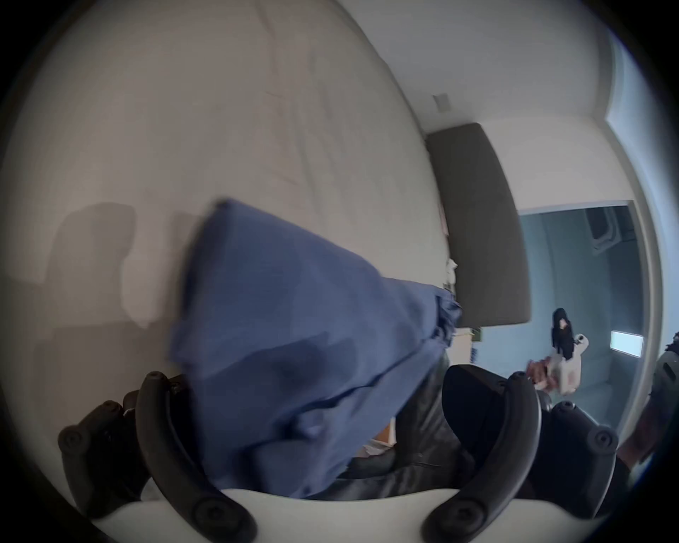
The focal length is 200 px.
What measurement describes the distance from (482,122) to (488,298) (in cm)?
137.8

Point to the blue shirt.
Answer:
(292, 349)

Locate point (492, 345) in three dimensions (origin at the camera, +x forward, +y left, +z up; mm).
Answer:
(3252, -3218, -1548)

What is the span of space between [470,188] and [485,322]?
841mm

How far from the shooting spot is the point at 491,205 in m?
0.961

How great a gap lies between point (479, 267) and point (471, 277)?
0.075 m

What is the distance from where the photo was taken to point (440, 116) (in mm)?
1128

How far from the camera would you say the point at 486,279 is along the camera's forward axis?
0.958 m

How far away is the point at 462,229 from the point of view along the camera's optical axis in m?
1.073

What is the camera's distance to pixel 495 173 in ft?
3.093

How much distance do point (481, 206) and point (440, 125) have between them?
790mm

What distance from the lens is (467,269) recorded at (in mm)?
1033

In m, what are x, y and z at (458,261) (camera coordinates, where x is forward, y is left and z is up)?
(1.073, -0.712, 0.066)

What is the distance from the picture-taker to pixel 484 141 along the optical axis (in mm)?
981

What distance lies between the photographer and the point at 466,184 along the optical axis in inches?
41.86
